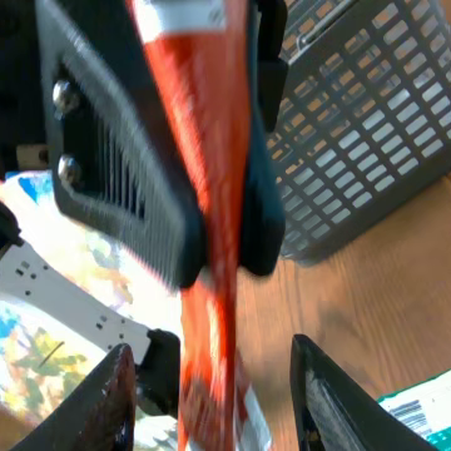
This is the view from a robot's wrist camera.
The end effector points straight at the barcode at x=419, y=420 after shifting 19.2 cm to the right and 23.7 cm down.
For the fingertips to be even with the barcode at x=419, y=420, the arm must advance 18.3 cm.
